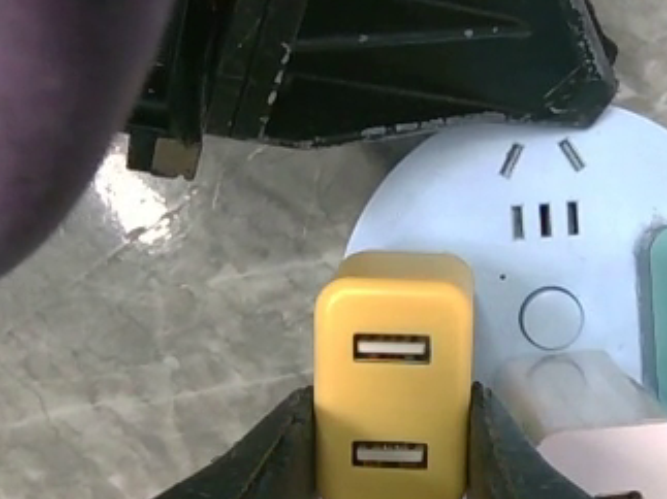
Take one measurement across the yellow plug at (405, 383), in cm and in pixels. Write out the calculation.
True size ≈ 2.5 cm
Endpoints: (314, 379), (469, 386)
Apparent size = √((469 - 314)² + (386 - 379)²) = 155 px
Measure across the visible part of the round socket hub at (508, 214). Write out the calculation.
True size ≈ 6.2 cm
Endpoints: (407, 155), (636, 291)
Apparent size = √((636 - 407)² + (291 - 155)²) = 266 px
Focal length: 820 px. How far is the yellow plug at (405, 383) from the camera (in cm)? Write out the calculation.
Depth = focal length · true size / apparent size = 820 · 2.5 / 155 = 13.2 cm
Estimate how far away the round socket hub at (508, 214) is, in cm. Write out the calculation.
Depth = focal length · true size / apparent size = 820 · 6.2 / 266 = 19.1 cm
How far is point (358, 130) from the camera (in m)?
0.152
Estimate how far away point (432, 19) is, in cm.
14.0
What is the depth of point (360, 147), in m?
0.210
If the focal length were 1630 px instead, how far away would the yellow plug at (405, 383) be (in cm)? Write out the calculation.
Depth = focal length · true size / apparent size = 1630 · 2.5 / 155 = 26.3 cm
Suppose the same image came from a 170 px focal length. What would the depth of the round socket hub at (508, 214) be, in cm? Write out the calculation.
Depth = focal length · true size / apparent size = 170 · 6.2 / 266 = 4.0 cm
